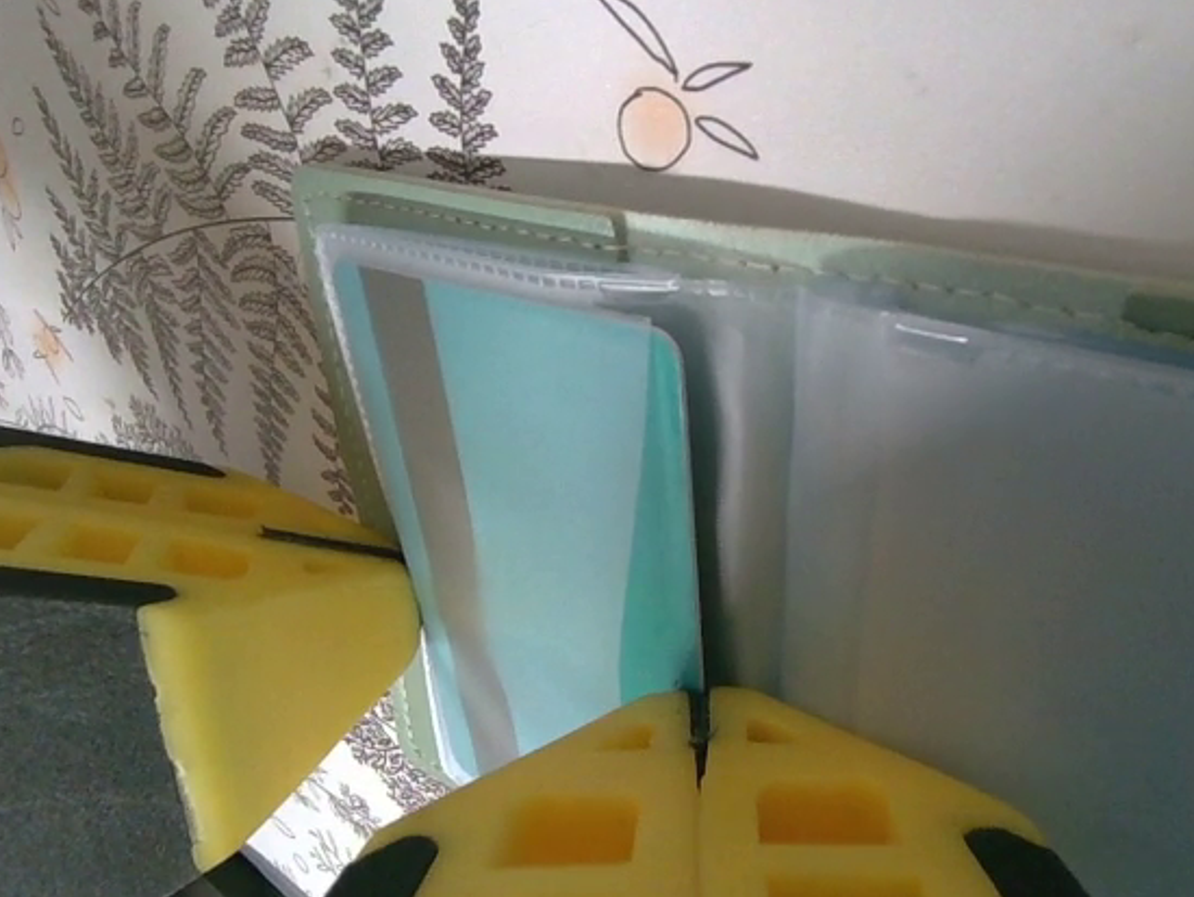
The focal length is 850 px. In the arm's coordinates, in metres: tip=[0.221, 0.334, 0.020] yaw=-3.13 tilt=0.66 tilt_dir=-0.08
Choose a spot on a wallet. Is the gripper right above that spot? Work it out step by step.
Wallet: pixel (1025, 520)
Where the gripper would land: (730, 702)
Error right in the picture ≈ 0.029 m
Error up in the picture ≈ 0.033 m
Picture right, in the arm's axes = (cos(yaw), sin(yaw)) = (cos(-3.13), sin(-3.13)) = (-1.000, -0.012)
Picture up, in the arm's axes = (-sin(yaw), cos(yaw)) = (0.012, -1.000)
Move = error right * picture right + error up * picture up = 0.029 * (-1.000, -0.012) + 0.033 * (0.012, -1.000) = (-0.029, -0.033) m
New position = tip + move = (0.221, 0.334) + (-0.029, -0.033) = (0.192, 0.301) m
Length of the move = sqrt((-0.029)^2 + (-0.033)^2) = 0.044 m
Lined up (within 0.02 m)? 0.044 >= 0.02, so no
